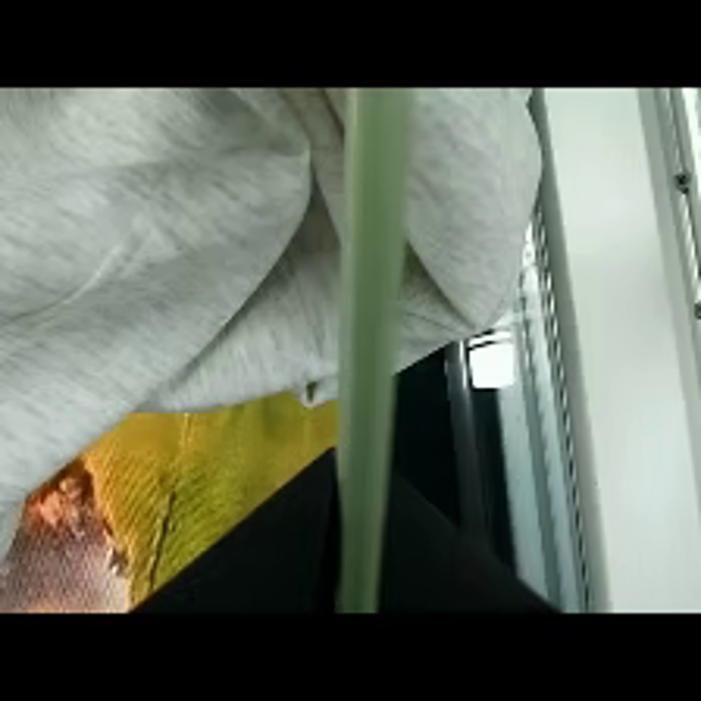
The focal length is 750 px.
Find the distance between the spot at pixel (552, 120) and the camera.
37.8 cm
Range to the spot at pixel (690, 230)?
40.1 cm
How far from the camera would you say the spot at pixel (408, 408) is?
34.0 cm
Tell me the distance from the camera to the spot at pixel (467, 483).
34.7 cm
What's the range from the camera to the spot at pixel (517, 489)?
35.5 cm
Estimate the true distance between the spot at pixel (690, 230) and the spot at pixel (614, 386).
10.0 cm
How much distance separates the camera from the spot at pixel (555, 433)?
36.4 cm
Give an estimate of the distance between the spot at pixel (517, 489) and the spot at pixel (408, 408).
6.8 cm
